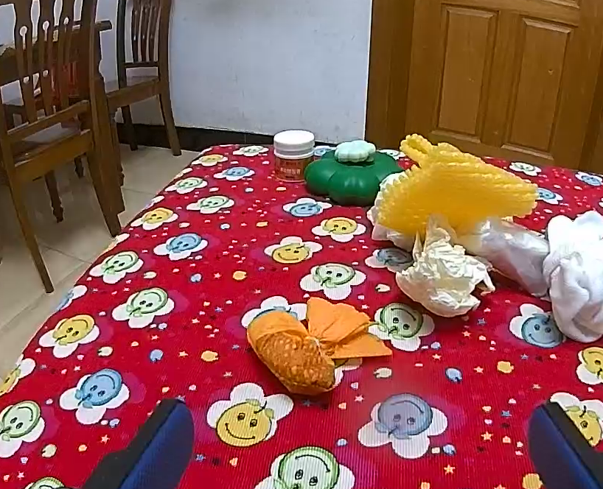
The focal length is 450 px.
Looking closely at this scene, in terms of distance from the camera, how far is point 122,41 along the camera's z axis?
204.0cm

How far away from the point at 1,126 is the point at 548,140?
1906 millimetres

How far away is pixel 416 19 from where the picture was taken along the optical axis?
5.483ft

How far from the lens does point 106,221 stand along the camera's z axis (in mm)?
1531

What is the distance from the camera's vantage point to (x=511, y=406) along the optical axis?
0.637ft

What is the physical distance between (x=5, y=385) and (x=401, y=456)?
0.744ft

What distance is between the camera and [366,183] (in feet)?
1.29

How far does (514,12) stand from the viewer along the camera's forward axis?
1466mm

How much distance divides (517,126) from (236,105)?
1.24m

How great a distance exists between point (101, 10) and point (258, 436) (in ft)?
8.54

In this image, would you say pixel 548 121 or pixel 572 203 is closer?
pixel 572 203

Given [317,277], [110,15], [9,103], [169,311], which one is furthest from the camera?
[110,15]

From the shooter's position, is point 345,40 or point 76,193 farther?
point 76,193

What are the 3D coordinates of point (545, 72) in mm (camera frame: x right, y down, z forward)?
(931, -703, 1506)

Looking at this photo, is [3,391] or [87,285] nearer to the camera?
[3,391]

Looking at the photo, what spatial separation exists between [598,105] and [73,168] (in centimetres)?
245.3

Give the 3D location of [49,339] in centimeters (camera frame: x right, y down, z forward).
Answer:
(-16.2, 5.6, 25.2)

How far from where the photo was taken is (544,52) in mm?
1476

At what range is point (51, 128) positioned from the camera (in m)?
1.25

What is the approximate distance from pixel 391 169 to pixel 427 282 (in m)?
0.20

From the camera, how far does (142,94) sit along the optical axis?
6.311 ft

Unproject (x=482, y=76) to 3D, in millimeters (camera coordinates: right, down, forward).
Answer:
(711, -697, 1650)

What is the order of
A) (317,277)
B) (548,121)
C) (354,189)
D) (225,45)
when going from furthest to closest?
(225,45) > (548,121) > (354,189) > (317,277)
